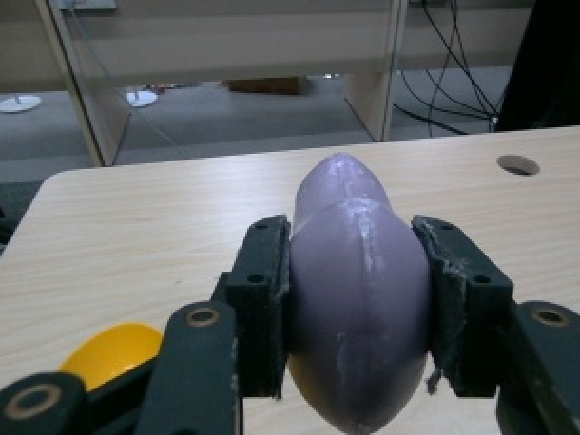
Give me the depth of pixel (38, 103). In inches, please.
It's roughly 67.3 inches from the lens.
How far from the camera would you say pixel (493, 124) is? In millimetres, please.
Estimated at 1844 millimetres.
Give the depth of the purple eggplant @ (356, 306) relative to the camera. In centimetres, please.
I'd estimate 7.4 centimetres.
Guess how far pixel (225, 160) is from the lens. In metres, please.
Estimated at 0.484 metres.
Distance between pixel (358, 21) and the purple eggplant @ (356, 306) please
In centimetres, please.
Just about 167.2 centimetres.
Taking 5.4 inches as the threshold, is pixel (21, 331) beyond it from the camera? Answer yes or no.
Yes
